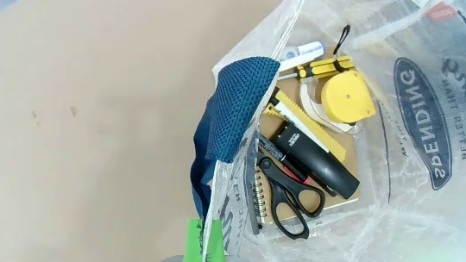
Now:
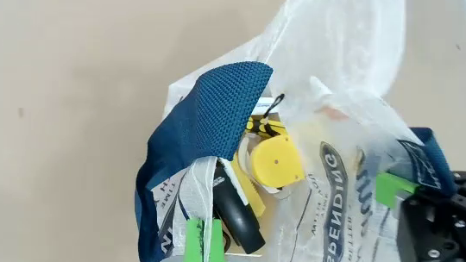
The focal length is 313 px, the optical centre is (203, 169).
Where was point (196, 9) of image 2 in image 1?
out of view
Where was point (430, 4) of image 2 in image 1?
out of view
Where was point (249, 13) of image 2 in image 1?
out of view
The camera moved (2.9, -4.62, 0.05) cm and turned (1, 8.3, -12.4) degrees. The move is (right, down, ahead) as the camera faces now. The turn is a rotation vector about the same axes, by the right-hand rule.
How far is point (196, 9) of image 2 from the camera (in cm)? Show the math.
Same point in image 1: out of view, so can't triangulate
Estimated depth ≈ 37.1 cm
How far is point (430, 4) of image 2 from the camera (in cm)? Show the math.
Same point in image 1: out of view, so can't triangulate
Estimated depth ≈ 47.2 cm
